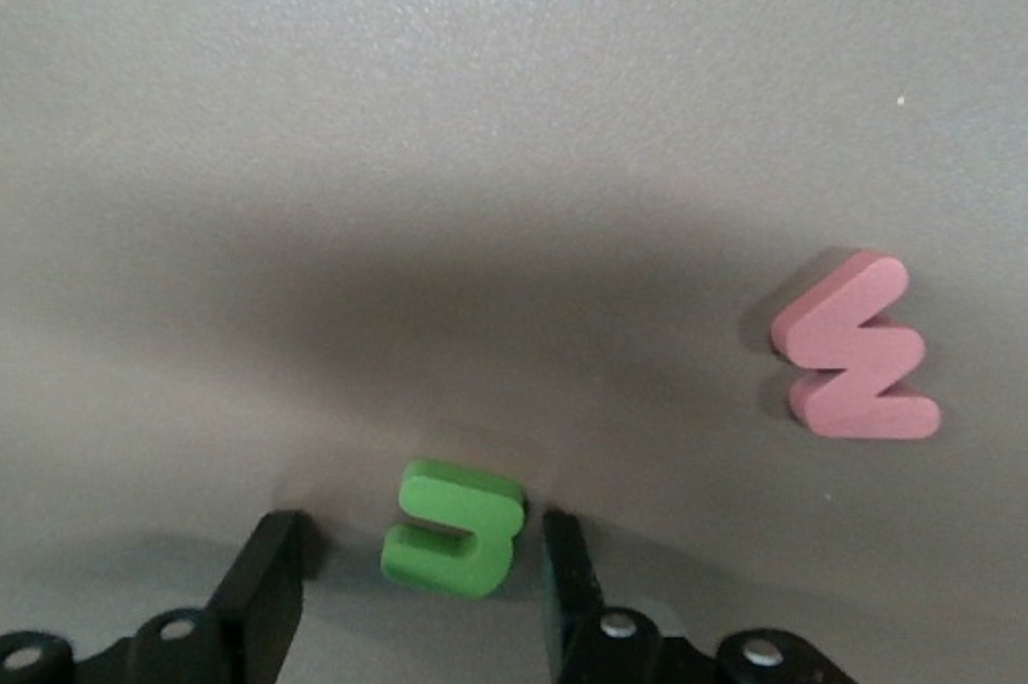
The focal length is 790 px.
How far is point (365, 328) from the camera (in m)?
0.15
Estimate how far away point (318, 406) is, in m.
0.15
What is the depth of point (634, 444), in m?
0.15
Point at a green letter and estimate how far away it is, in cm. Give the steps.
Pixel: (457, 524)
Edges: (438, 588), (472, 471)
Span in the image = √((472 − 438)² + (588 − 471)²) = 122 px
Actual span ≈ 2.3 cm
Depth = focal length × actual span / span in the image = 790 × 2.3 / 122 = 14.9 cm
